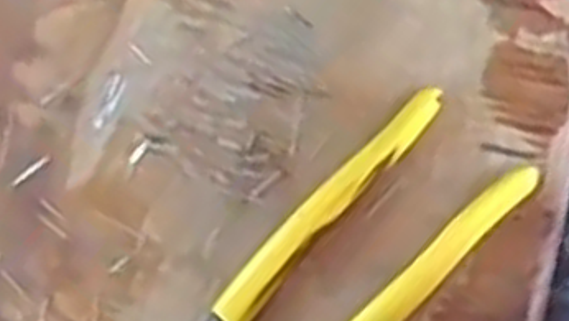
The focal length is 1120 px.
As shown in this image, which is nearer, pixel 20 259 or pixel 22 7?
pixel 20 259

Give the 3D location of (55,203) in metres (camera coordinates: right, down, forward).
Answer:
(-0.079, 0.015, 0.395)

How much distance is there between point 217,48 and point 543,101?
118 millimetres

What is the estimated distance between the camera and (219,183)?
389 mm

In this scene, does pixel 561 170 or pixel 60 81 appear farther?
pixel 60 81

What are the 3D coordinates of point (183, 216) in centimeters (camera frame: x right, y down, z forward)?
(-3.4, 1.9, 38.6)

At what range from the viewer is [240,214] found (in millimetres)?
382

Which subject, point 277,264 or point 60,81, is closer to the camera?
point 277,264

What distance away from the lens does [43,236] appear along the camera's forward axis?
390 millimetres

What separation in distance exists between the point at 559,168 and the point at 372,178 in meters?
0.063

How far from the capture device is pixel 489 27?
39.4 cm

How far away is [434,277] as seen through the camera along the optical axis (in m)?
0.360

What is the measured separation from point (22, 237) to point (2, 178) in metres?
0.024

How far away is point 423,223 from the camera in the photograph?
374mm

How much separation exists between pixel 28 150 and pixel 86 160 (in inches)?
0.84

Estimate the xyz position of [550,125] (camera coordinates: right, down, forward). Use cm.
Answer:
(8.9, -1.2, 37.4)

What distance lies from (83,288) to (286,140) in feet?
0.279

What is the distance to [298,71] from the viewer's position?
15.80 inches

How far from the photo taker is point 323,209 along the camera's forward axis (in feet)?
1.217

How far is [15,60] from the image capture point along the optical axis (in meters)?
0.421

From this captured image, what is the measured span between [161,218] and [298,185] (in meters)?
0.048
